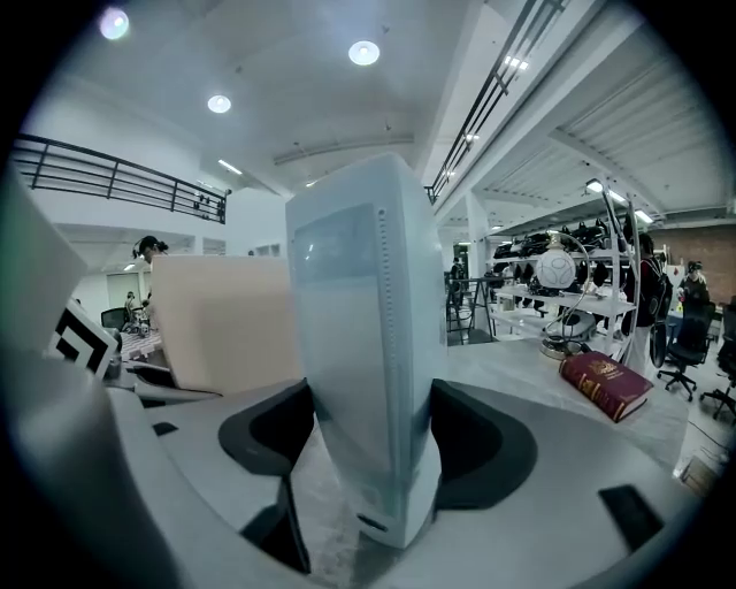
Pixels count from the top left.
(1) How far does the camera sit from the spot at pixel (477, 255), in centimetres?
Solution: Approximately 238 centimetres.
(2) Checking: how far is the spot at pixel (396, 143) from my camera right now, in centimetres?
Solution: Approximately 490 centimetres.
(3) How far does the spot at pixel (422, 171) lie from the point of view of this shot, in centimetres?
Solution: Approximately 535 centimetres.
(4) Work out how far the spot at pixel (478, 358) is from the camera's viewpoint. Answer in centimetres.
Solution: Approximately 52 centimetres.
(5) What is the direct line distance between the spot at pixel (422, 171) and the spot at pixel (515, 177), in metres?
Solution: Approximately 4.21 metres.
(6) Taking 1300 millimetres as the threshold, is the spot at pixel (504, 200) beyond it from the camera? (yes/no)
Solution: Yes.
